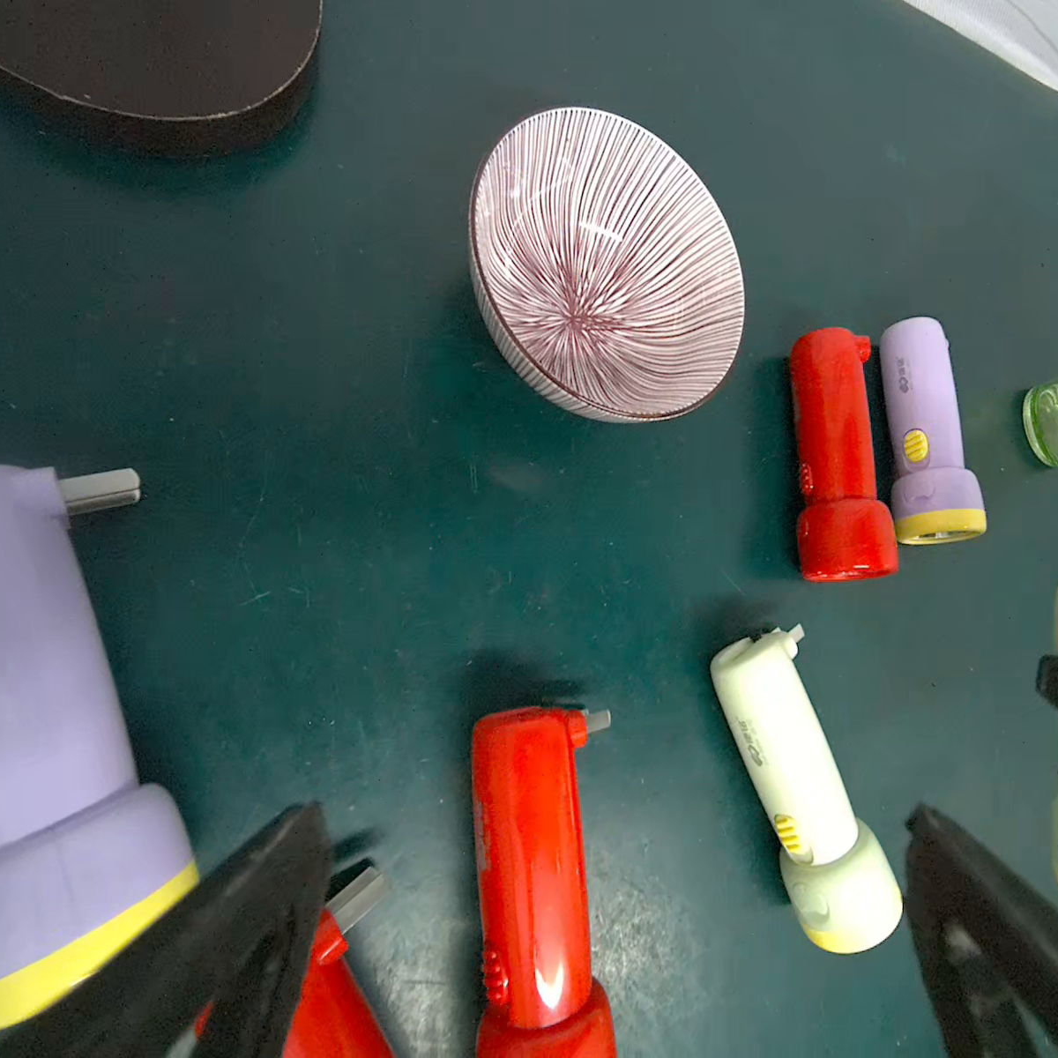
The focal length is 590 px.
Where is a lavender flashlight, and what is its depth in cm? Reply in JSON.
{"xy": [935, 490], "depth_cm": 31.6}
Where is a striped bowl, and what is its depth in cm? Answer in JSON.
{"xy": [606, 273], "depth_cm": 26.0}
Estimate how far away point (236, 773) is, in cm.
18.5
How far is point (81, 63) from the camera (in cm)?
18.0
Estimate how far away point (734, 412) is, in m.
0.305
